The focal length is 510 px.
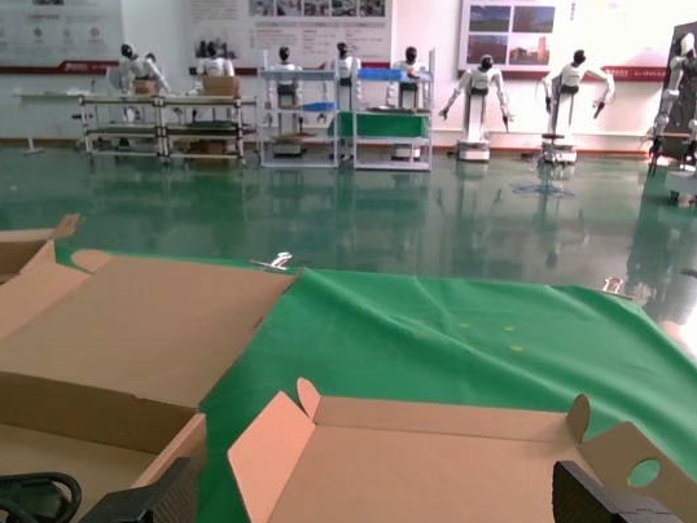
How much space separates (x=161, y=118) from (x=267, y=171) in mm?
1454

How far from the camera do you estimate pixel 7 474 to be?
367mm

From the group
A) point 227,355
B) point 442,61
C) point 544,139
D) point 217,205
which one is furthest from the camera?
point 442,61

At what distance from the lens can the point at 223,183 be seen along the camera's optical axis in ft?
15.294

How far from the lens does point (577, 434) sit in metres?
0.446

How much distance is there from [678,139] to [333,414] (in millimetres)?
5322

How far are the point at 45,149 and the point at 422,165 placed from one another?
14.974ft

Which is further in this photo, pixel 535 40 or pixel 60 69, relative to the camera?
pixel 60 69

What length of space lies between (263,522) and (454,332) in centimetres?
39.9

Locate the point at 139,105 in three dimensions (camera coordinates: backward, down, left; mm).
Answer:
(-5650, -1730, 2315)

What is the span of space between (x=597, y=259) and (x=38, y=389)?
10.118 ft

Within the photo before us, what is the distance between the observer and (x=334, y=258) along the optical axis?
9.479 feet

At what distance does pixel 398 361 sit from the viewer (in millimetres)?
583

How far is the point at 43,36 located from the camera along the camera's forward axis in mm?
5926

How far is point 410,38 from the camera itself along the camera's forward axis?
213.23 inches

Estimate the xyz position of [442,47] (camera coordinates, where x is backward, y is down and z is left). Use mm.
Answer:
(-5373, -2281, -1001)

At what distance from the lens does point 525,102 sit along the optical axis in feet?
17.434

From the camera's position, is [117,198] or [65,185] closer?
[117,198]

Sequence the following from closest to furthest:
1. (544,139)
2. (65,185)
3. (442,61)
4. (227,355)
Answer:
(227,355), (65,185), (544,139), (442,61)

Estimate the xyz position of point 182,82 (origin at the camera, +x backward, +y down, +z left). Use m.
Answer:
(-5.957, -2.097, 1.942)

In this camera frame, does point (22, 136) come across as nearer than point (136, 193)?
No

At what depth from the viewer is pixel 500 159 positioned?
5443 millimetres

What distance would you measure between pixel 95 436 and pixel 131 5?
21.522 ft
